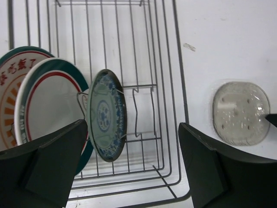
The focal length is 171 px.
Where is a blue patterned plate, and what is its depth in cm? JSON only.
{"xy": [106, 114], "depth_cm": 29.1}
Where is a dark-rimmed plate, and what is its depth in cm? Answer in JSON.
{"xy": [49, 108], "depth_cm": 23.6}
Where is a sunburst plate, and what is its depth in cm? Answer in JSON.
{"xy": [9, 101], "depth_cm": 19.4}
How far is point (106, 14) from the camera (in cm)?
37.3
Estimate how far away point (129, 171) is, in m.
0.355
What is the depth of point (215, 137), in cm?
38.5
